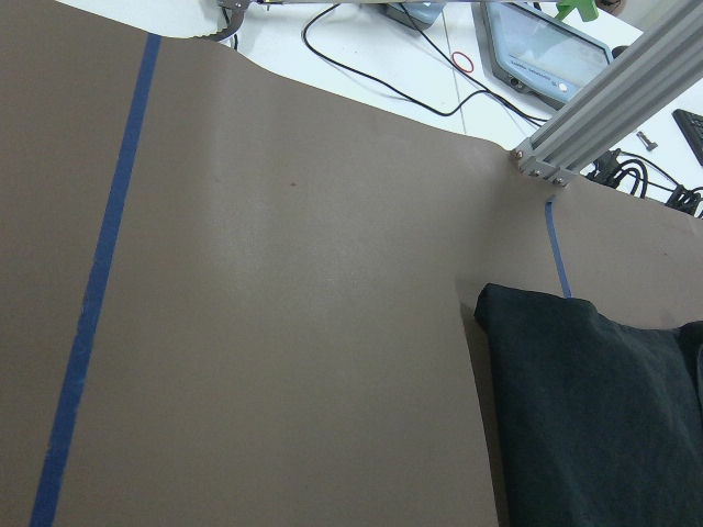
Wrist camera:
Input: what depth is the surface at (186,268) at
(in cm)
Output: Approx. 33.3 centimeters.
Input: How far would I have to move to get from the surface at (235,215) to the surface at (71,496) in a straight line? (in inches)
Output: Approx. 7.8 inches.
